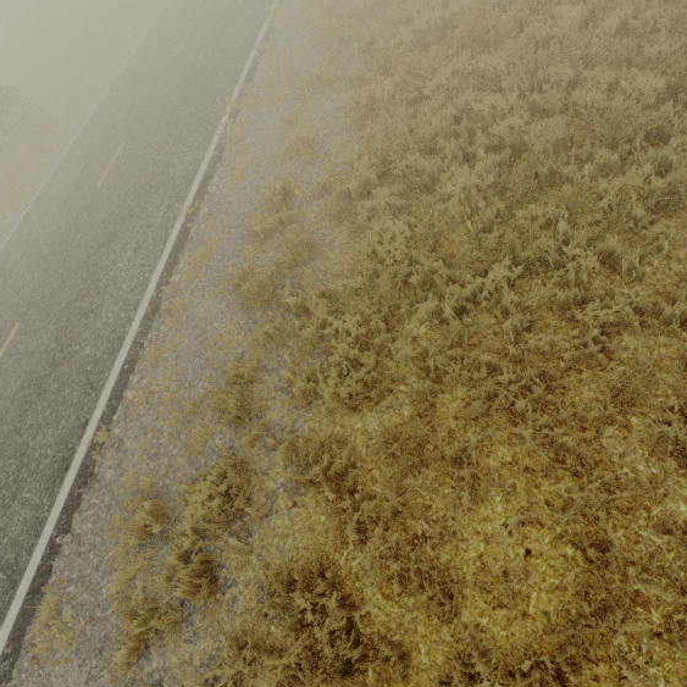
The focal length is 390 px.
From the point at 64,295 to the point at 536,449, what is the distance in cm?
929

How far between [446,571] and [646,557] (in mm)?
1695

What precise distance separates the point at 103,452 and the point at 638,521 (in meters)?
6.87

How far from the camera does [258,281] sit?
5773mm

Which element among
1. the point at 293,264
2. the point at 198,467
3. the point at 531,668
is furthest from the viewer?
the point at 293,264

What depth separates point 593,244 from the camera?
4624 millimetres

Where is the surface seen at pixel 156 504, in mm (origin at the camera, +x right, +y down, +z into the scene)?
(-2391, 2070, 5104)

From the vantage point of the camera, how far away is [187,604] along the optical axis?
4512 mm

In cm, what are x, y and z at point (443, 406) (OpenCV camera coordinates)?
(117, 74, 452)

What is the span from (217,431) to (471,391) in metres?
3.44

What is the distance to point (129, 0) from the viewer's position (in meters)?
19.4

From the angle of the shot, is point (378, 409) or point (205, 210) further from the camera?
point (205, 210)

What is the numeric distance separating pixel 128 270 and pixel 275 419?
504 cm

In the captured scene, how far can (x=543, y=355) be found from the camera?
4.32 metres

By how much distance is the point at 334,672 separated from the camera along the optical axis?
3.66 meters

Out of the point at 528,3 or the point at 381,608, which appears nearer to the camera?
the point at 381,608

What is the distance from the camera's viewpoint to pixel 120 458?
235 inches

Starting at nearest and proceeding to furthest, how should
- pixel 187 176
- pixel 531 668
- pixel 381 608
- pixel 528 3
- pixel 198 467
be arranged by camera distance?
pixel 531 668 < pixel 381 608 < pixel 198 467 < pixel 528 3 < pixel 187 176

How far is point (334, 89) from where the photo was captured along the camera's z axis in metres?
8.19

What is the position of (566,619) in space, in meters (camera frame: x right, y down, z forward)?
(1.80, 2.22, 3.12)

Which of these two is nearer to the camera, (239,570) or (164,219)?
(239,570)

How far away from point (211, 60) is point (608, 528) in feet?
46.4
